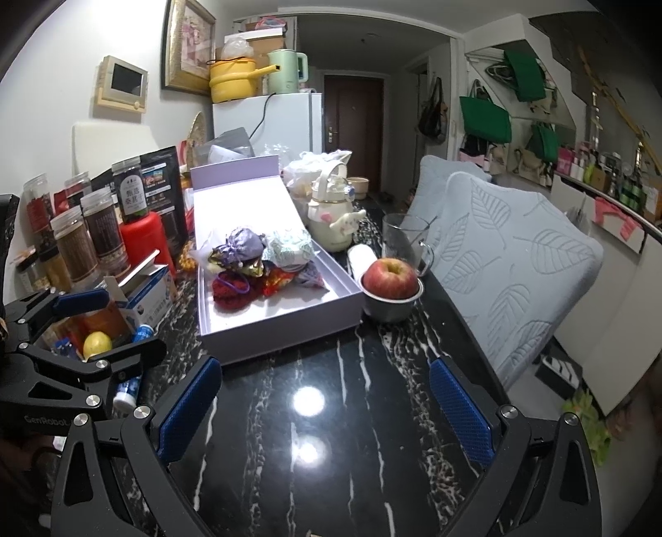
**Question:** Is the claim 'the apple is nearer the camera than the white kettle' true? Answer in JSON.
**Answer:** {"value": "yes"}

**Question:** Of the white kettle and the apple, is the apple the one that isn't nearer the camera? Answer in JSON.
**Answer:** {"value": "no"}

